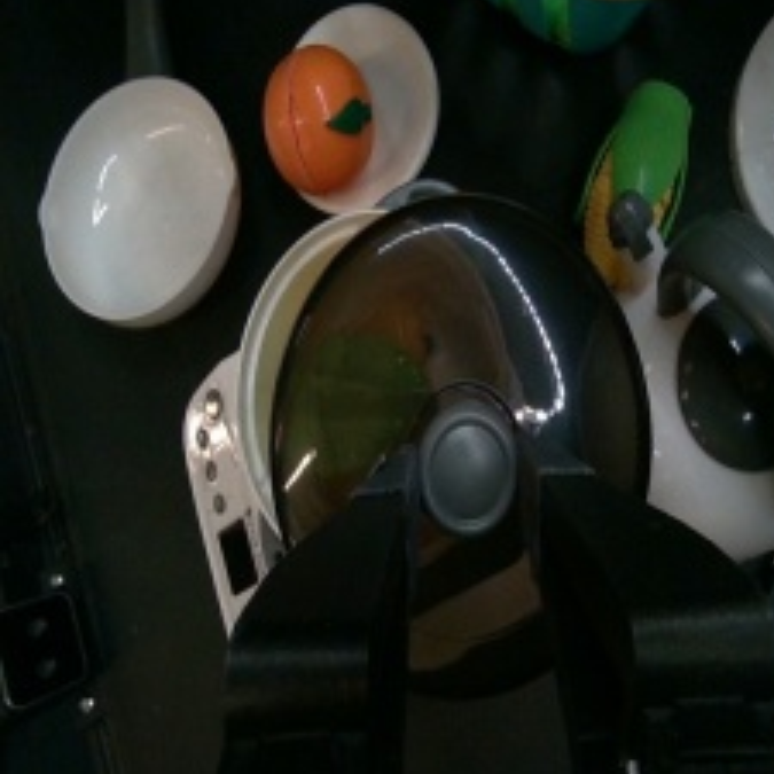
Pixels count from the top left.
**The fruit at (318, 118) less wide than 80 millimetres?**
Yes.

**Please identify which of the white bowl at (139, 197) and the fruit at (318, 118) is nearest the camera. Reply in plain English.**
Between the white bowl at (139, 197) and the fruit at (318, 118), the one closer to the camera is the fruit.

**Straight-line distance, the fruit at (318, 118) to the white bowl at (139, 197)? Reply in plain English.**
As the crow flies, the fruit at (318, 118) to the white bowl at (139, 197) is 142 millimetres.

